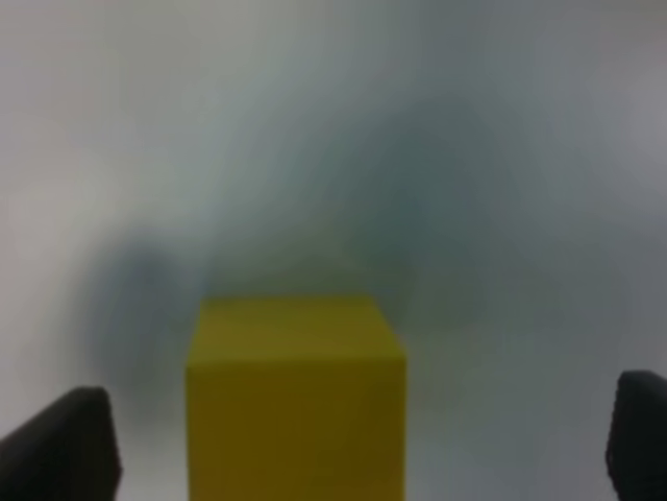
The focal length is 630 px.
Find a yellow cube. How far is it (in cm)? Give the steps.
Position in the image: (296, 397)
Endpoints: (186, 398), (405, 398)
Apparent span = 405 - 186 = 219 px
Actual span: about 3.8 cm
Distance from the camera = focal length * actual span / apparent span = 630 * 3.8 / 219 = 10.9 cm
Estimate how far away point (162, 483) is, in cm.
14.8
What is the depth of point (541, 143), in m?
0.151
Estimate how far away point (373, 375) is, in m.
0.111
